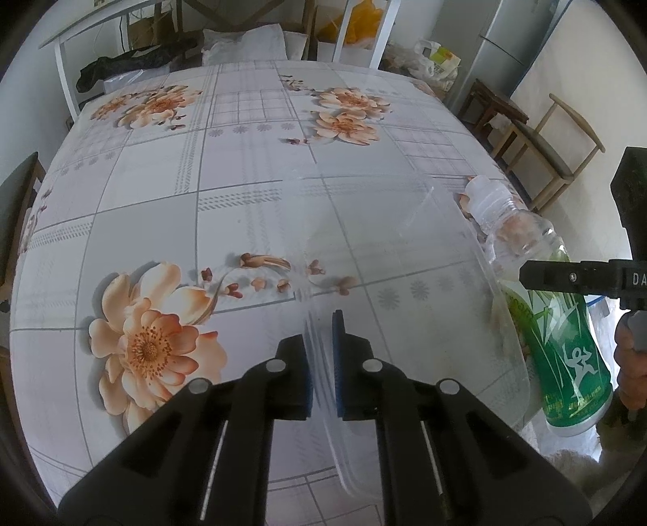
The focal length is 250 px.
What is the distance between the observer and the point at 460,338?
0.473ft

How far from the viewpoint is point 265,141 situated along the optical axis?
8.31 inches

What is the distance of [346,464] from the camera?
96mm

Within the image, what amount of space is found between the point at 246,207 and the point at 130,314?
0.11m

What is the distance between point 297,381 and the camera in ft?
0.24

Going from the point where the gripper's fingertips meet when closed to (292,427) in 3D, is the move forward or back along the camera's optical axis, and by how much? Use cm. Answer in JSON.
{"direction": "back", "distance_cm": 2.7}

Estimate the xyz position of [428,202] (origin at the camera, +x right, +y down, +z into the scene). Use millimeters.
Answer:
(93, -50, 207)

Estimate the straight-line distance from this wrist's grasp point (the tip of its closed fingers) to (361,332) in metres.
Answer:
0.02

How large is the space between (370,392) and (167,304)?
4.70 inches

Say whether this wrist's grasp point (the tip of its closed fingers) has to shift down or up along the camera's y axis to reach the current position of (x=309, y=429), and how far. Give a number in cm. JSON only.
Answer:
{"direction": "down", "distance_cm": 5.2}

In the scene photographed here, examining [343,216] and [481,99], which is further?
[481,99]

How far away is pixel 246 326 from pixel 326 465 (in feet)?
0.29

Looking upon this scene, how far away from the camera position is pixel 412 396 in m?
0.06

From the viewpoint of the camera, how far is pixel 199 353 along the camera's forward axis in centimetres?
11.4

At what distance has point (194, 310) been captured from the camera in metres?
0.12

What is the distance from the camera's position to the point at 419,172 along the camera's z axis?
0.747 ft

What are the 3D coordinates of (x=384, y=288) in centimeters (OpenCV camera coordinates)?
(3.8, 1.9, 15.4)

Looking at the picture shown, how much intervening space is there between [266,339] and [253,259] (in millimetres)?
50

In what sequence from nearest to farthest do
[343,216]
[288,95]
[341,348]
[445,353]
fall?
[341,348] < [445,353] < [343,216] < [288,95]

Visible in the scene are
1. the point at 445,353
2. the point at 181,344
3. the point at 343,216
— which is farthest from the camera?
the point at 343,216

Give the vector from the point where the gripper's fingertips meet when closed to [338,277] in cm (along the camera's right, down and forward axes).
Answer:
(0.8, -2.3, 2.2)

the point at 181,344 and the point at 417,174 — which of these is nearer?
the point at 181,344

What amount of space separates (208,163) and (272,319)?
0.14m

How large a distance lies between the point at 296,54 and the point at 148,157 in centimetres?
118.3

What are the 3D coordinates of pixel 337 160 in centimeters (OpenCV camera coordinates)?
(1.1, -8.8, 21.2)

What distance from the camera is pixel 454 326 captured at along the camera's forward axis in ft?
0.49

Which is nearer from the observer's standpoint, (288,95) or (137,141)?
(137,141)
